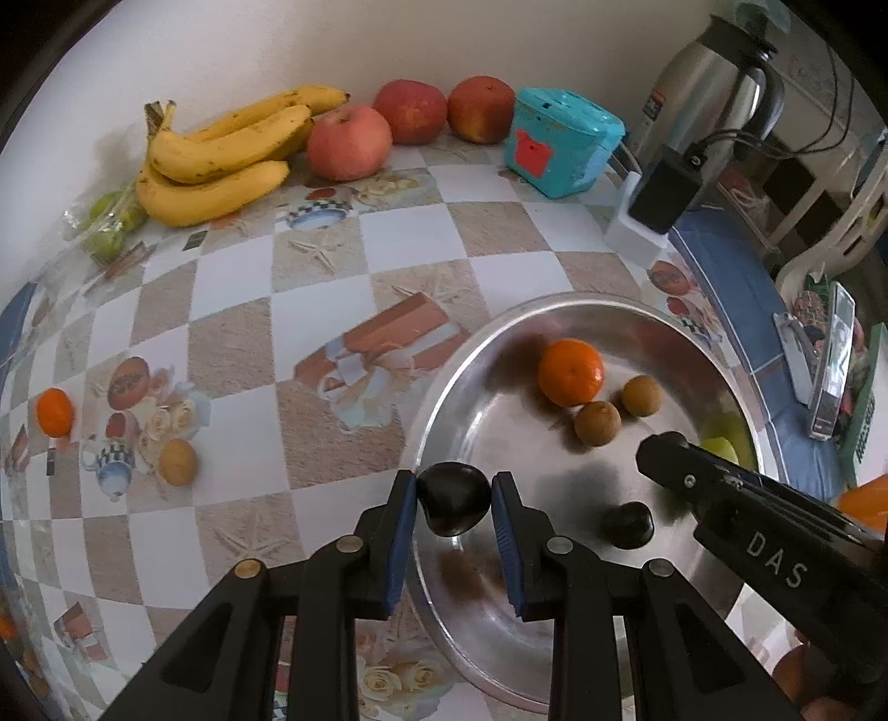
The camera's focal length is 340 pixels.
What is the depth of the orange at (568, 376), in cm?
18.0
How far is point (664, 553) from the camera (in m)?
0.164
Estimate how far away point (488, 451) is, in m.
0.176
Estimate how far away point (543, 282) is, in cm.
22.0
